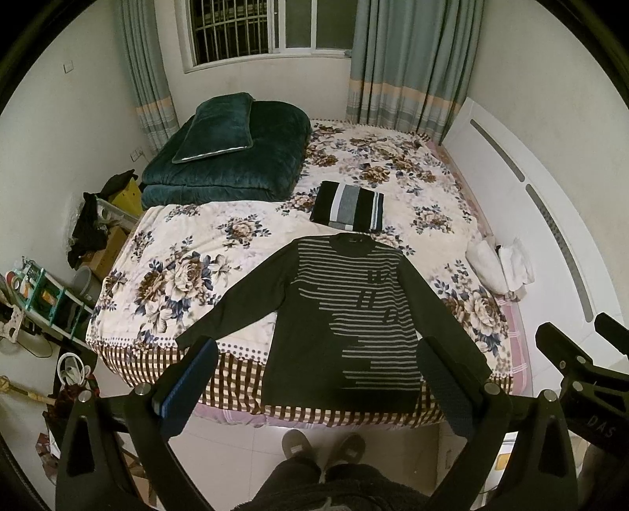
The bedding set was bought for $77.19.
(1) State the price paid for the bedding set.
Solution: $77.19
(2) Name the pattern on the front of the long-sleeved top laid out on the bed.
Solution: Light horizontal stripes with dark letters
(3) Which one's further back, the folded dark green plush blanket at (232, 157) or pixel (420, 124)?
Solution: pixel (420, 124)
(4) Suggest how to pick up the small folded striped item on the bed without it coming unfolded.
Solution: Grip all its layers together and lift gently
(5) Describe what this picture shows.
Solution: A bedroom seen from above the foot of a bed, with a dark long-sleeved top spread out on a floral cover, a folded striped item and dark green bedding behind it, and black gripper arms in the foreground.
(6) Which is further into the scene, pixel (264, 104) or the floral quilted bedspread at (188, 251)?
Solution: pixel (264, 104)
